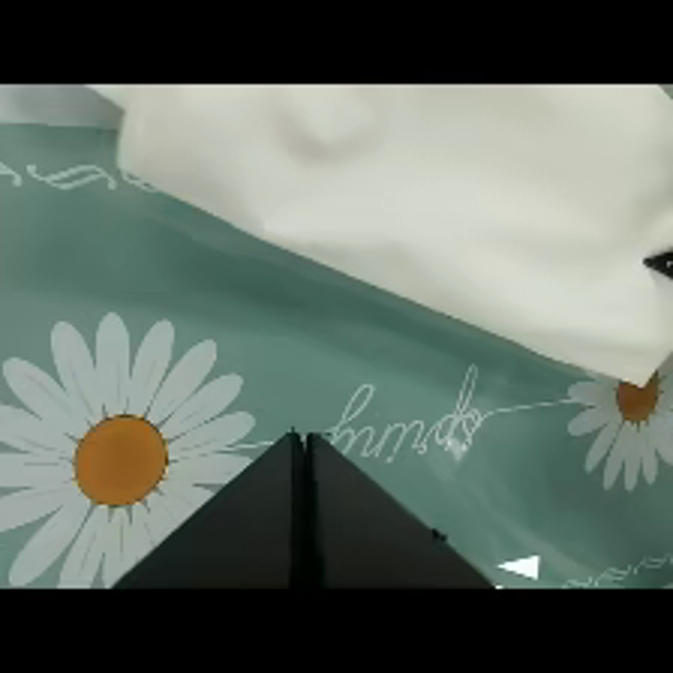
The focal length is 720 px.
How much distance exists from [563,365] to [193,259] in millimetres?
224

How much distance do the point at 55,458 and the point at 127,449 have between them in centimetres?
2.8

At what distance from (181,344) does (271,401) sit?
0.05 meters

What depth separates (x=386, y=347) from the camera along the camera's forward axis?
1.152 ft

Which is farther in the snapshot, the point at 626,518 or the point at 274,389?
the point at 626,518

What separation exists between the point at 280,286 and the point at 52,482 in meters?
0.12

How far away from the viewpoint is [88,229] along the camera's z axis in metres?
0.28

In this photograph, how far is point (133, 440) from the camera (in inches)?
11.63

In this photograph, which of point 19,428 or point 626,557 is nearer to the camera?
point 19,428

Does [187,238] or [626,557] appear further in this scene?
[626,557]

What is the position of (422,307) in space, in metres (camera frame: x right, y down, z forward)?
(0.054, -0.020, 0.359)

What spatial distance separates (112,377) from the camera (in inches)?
11.39

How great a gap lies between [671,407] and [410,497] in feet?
0.67

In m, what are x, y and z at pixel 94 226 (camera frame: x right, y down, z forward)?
(-0.085, -0.047, 0.282)

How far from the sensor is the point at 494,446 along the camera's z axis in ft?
1.28

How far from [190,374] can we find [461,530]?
0.573 feet

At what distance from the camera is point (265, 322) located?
0.32 m

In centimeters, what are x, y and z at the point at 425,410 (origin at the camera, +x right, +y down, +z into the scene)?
(5.6, 3.1, 36.6)

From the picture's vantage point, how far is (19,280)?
0.27 metres

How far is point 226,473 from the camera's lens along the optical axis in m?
0.32

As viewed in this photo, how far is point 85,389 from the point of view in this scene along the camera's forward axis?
0.28 metres
